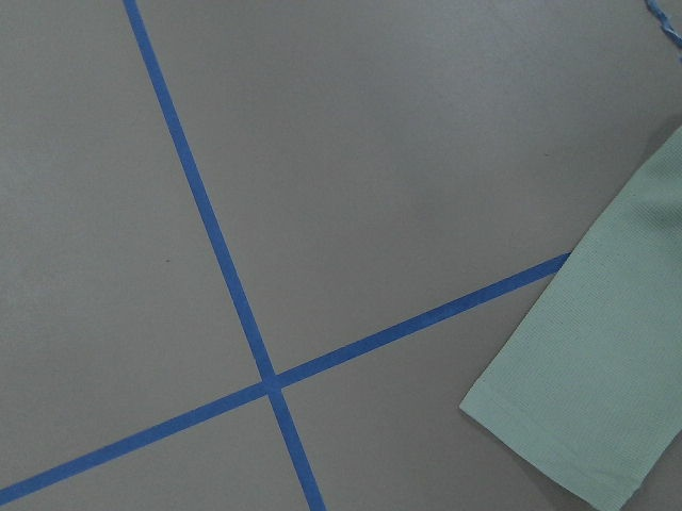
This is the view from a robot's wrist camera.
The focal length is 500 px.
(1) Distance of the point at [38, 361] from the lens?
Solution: Depth: 35.0cm.
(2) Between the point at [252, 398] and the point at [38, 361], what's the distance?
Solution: Best guess: 15.4cm.
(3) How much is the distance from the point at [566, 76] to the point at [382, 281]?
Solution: I get 22.2cm.
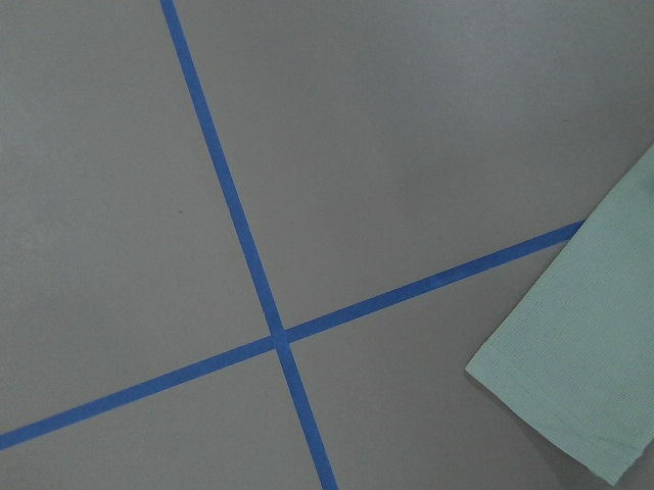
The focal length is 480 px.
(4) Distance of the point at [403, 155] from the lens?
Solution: Depth: 35.5cm.
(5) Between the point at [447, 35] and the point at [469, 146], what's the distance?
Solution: Best guess: 9.3cm.
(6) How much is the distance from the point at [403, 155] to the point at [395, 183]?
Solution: I get 2.2cm.
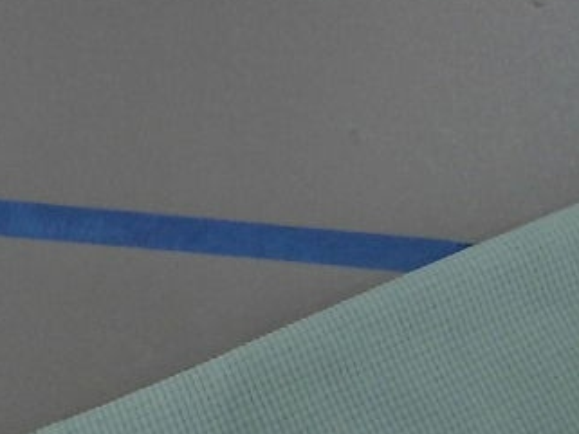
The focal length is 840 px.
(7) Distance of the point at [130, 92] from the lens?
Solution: Depth: 22.5cm.
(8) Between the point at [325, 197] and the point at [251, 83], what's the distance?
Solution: Best guess: 3.8cm.
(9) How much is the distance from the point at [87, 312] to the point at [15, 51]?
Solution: I get 7.5cm.
